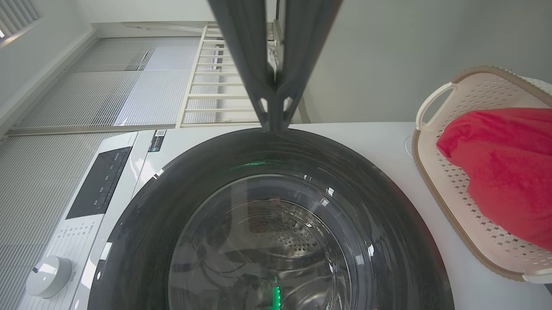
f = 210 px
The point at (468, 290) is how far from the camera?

The point at (468, 290) sits about 31.1 centimetres away.

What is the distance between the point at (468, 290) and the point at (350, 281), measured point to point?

Around 19.3 centimetres.

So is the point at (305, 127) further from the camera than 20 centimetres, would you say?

yes

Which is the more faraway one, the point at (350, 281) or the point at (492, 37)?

The point at (492, 37) lies farther out.

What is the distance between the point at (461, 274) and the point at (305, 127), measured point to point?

Roughly 37.2 centimetres in a straight line.

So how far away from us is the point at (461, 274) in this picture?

Depth: 32.2 centimetres.

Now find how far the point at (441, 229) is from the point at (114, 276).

I get 51.1 centimetres.

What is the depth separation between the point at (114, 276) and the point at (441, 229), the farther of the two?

About 10.2 centimetres further away.

